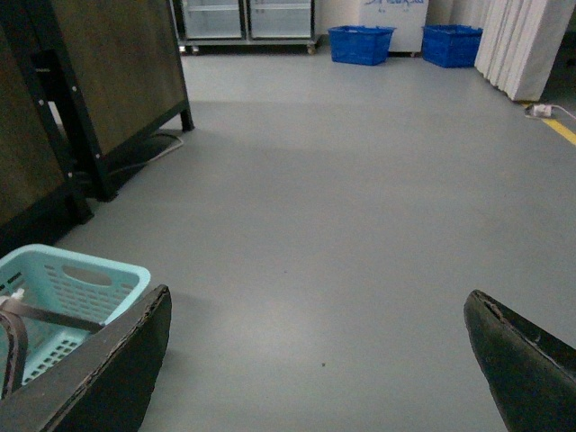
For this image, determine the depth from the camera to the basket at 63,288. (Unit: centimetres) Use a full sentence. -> Seen from the camera, the basket at 63,288 lies at a depth of 68.0 cm.
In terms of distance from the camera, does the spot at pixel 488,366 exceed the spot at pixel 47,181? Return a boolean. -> false
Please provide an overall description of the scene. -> The photo shows a wide, smooth grey floor in an indoor space, with two dark gripper fingers visible at the lower corners. A pale turquoise basket rests at the lower left, near a wooden panel in a dark frame. Blue containers and a clear-sided storage unit stand along the far side of the room.
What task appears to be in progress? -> The gripper is empty and open above a bare stretch of floor, so no specific task can be determined from this image.
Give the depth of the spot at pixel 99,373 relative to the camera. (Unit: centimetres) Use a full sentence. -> The range from the camera to the spot at pixel 99,373 is 6.8 cm.
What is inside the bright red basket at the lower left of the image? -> The basket at the lower left is pale turquoise rather than red, and it contains a dark, strap-like item.
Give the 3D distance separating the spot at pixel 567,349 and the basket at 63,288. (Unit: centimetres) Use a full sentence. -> The estimated distance from the basket at 63,288 to the spot at pixel 567,349 is 78.5 cm.
